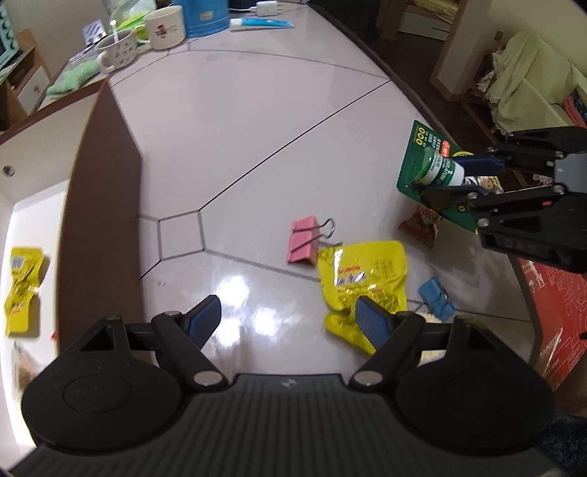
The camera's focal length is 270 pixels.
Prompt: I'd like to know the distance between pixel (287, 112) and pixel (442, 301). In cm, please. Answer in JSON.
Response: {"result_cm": 29.3}

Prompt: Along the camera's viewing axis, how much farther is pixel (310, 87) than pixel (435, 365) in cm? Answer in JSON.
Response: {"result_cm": 31.3}

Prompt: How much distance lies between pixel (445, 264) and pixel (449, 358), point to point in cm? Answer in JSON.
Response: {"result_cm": 22.7}

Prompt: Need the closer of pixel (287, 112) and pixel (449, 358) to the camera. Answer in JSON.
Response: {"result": "pixel (449, 358)"}

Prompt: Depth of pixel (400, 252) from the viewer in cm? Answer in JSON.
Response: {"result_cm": 22.5}

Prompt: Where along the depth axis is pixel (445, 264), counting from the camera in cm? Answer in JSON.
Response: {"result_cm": 25.3}

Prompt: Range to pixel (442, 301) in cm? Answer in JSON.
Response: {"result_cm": 21.9}

